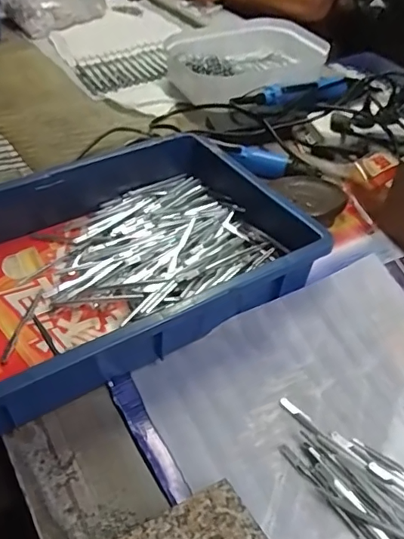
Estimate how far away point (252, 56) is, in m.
0.869
